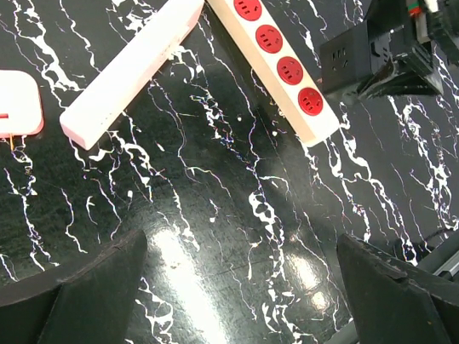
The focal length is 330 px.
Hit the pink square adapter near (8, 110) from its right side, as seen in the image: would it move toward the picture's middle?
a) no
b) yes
a)
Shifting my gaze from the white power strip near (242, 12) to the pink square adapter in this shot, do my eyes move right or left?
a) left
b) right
a)
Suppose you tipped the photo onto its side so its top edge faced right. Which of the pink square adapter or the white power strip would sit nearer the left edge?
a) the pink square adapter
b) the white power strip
a)
